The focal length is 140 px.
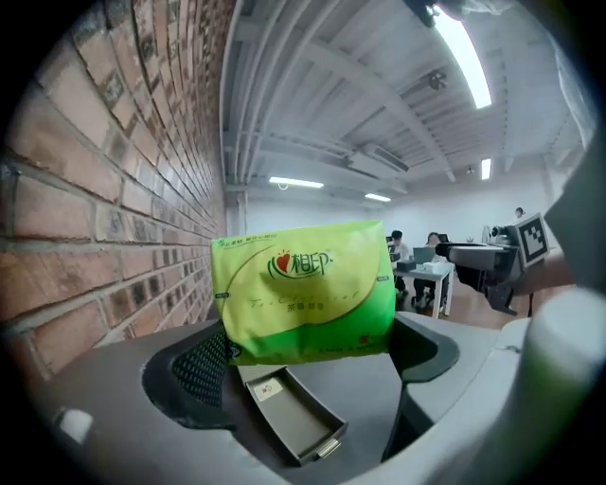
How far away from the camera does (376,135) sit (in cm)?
198.2

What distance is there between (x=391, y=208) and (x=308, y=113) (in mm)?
3980

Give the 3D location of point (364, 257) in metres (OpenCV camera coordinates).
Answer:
(0.039, 0.009, 0.094)

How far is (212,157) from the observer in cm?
102.0

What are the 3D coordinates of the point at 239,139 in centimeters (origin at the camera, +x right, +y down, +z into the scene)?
(-86.9, -134.7, 151.1)

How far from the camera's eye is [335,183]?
364.6 cm

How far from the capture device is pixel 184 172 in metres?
0.423

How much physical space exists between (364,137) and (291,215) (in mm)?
2734

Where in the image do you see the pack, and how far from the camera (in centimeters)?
(304, 292), 8.6 centimeters

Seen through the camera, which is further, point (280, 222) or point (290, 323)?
point (280, 222)

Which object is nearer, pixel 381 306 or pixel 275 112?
pixel 381 306

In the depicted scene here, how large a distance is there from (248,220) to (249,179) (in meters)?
1.167

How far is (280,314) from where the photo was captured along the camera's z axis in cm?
8.4

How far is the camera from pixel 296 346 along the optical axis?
83 mm

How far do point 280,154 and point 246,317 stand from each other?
256.2cm

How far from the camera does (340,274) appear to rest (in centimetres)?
8.8

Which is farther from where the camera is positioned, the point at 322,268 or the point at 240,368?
the point at 240,368

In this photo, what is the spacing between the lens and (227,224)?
334.3 centimetres
